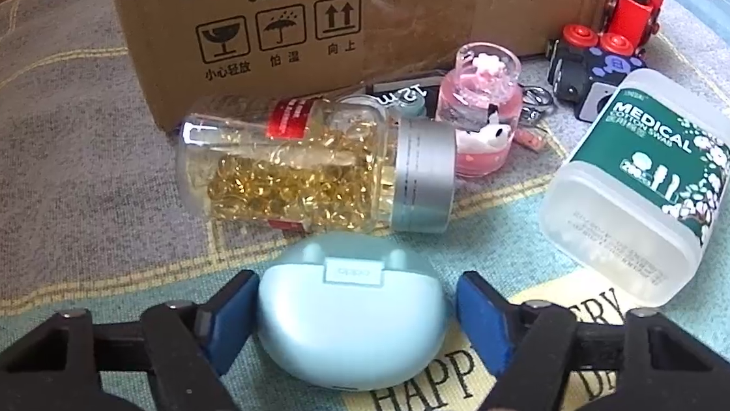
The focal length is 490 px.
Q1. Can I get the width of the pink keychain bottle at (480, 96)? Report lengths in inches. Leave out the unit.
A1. 1.3

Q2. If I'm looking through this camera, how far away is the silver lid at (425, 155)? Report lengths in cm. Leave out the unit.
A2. 15.3

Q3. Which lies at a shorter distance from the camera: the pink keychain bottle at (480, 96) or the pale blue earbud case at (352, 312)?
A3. pale blue earbud case

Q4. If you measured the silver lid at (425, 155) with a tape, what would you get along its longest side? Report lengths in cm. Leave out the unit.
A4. 3.7

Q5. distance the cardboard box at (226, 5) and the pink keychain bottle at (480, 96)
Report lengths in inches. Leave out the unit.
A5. 4.0

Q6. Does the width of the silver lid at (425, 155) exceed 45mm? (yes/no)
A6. no

